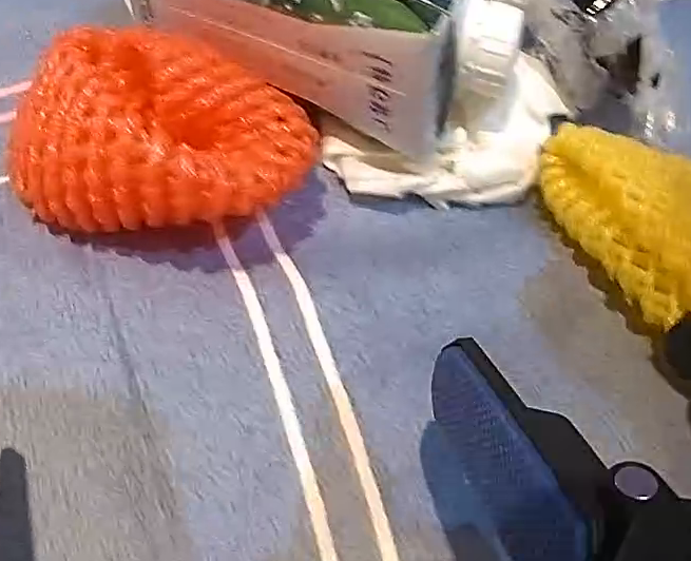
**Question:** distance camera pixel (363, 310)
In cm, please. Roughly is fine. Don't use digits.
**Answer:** seventeen centimetres

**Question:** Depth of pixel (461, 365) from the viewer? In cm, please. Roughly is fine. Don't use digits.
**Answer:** eleven centimetres

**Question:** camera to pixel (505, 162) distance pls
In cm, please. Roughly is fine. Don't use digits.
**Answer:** eighteen centimetres

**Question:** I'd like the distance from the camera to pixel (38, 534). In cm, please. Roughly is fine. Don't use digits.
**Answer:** thirteen centimetres

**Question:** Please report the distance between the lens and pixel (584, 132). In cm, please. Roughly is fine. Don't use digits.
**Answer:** eighteen centimetres

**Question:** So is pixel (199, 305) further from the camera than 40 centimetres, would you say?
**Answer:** no

